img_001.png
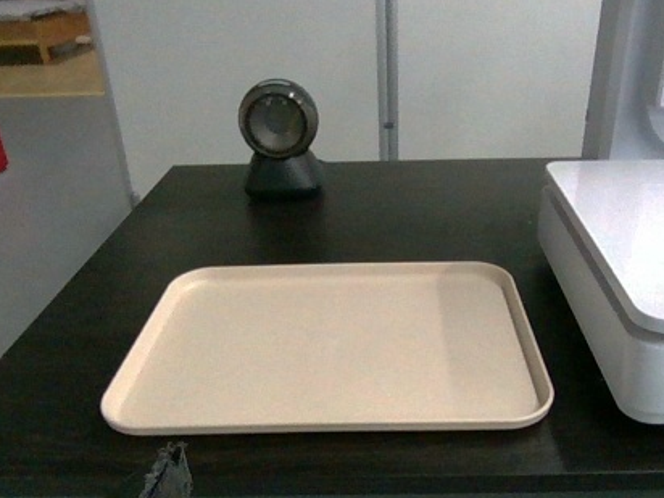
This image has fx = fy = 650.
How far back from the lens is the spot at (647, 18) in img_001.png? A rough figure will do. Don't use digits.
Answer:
Sixty centimetres
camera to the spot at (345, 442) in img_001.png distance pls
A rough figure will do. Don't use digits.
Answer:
Forty centimetres
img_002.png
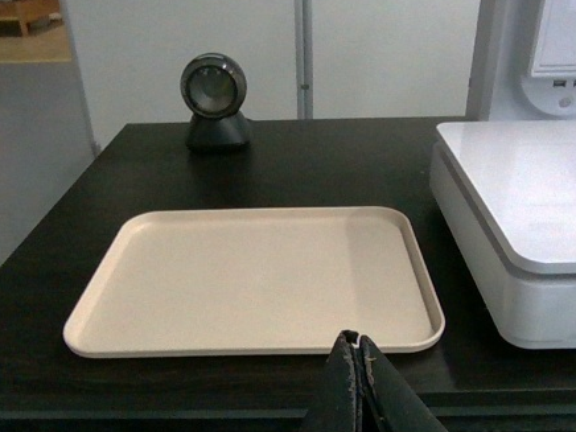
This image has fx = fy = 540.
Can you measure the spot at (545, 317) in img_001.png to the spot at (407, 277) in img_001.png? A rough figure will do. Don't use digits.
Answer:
Thirteen centimetres
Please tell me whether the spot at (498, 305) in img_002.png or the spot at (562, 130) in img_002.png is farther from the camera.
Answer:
The spot at (562, 130) in img_002.png
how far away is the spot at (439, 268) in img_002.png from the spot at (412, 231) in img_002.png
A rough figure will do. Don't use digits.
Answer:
Five centimetres
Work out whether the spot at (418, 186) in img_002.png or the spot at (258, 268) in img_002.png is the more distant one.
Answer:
The spot at (418, 186) in img_002.png
